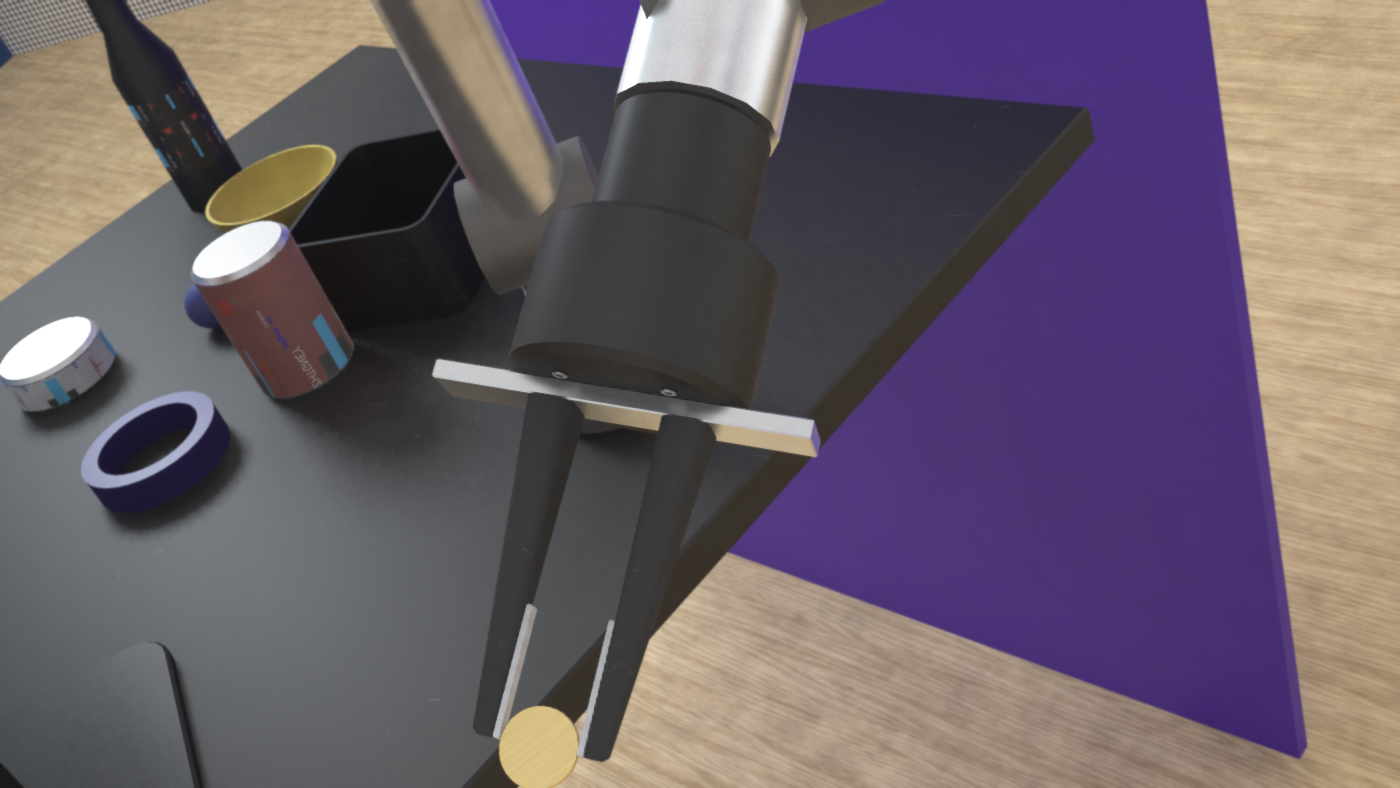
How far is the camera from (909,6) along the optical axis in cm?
130.4

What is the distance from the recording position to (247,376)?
1.15 meters

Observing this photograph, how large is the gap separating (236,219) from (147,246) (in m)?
0.11

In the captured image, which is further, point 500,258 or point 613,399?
point 500,258

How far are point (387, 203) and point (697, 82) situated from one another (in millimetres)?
824

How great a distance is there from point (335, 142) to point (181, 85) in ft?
0.49

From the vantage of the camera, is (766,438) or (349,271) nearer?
(766,438)

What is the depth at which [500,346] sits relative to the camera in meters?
1.07

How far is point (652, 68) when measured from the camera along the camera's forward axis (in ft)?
1.57

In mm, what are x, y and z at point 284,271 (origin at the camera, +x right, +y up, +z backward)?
(-286, 84, -1056)

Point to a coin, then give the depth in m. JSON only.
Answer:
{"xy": [539, 747], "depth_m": 0.438}

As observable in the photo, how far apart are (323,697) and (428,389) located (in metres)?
0.27

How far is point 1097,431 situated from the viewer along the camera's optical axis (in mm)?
1507

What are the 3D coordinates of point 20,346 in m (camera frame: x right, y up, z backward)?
(-0.549, 0.038, -1.238)

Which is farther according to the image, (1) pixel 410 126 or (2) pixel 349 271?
(1) pixel 410 126

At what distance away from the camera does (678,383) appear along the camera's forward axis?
44.3 centimetres

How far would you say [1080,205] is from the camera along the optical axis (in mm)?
1327

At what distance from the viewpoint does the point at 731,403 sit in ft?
1.49

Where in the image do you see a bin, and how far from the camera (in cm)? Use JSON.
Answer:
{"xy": [394, 260], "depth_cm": 110.0}
